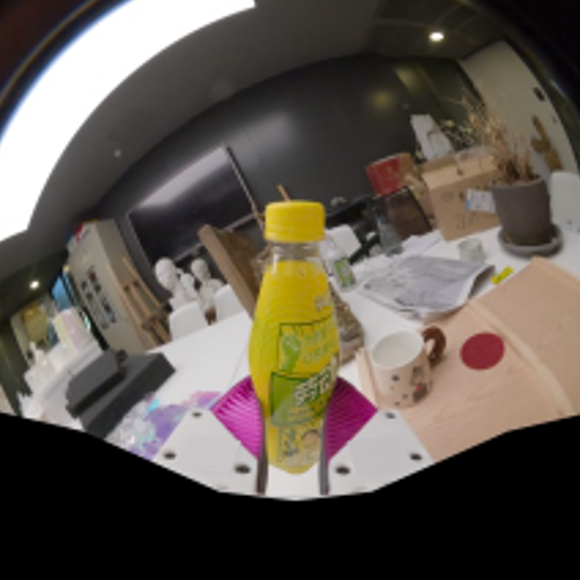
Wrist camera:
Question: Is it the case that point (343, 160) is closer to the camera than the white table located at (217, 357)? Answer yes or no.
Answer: no

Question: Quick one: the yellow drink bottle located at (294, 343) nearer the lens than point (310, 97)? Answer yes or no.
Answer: yes

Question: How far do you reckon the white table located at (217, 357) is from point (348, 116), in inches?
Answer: 101.6

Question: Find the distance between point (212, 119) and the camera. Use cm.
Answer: 205.5

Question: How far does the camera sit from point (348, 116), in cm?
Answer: 201.4

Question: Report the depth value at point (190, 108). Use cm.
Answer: 181.6

